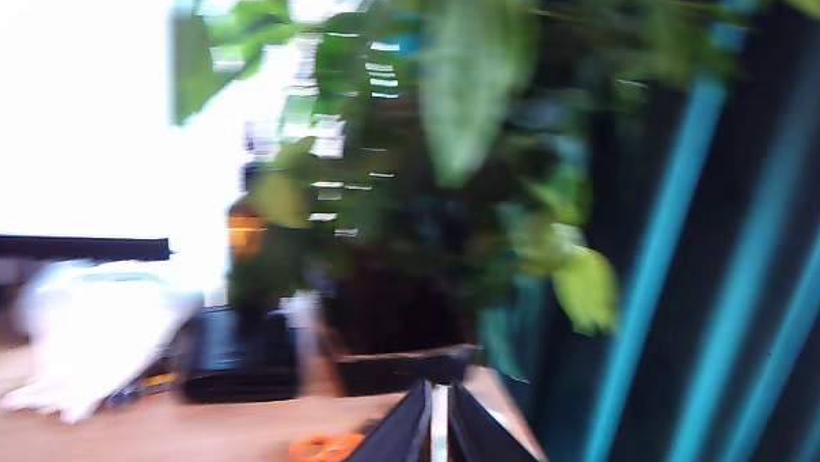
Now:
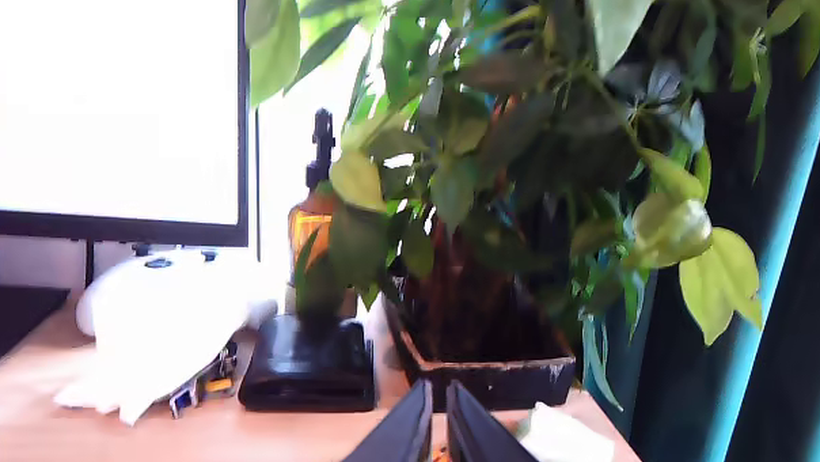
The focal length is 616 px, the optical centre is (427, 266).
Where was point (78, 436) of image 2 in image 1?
[28, 436]
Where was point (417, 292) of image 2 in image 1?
[339, 288]
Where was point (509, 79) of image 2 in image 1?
[408, 114]
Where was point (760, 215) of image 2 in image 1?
[644, 210]
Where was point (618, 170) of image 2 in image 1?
[506, 190]
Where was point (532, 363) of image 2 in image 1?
[444, 351]
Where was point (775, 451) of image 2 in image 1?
[662, 408]
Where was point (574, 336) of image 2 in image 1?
[480, 325]
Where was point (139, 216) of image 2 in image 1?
[71, 235]
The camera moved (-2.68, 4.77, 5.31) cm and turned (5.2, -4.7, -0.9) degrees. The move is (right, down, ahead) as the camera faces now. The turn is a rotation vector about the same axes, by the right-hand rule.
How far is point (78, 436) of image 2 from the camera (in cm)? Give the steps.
Match in image 1: (28, 436)
Lens distortion: small
With the camera's turn undone = (28, 436) rotated by (-5.2, 4.7, 0.9) degrees = (83, 482)
Disparity in y = 482 - 436 = 46 px
Pixels from centre = 482 - 266 = 216 px
Depth = (focal length * move down - pixels from centre * move ahead) / disparity = (616 * 4.77 - 216 * 5.31) / 46 = (2938.32 - 1146.96) / 46 = 1791.36 / 46 = 38.9 cm
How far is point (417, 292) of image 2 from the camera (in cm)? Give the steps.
Match in image 1: (339, 288)
Lens distortion: small
With the camera's turn undone = (339, 288) rotated by (-5.2, 4.7, 0.9) degrees = (389, 343)
Disparity in y = 343 - 292 = 51 px
Pixels from centre = 343 - 266 = 77 px
Depth = (focal length * move down - pixels from centre * move ahead) / disparity = (616 * 4.77 - 77 * 5.31) / 51 = (2938.32 - 408.87) / 51 = 2529.45 / 51 = 49.6 cm
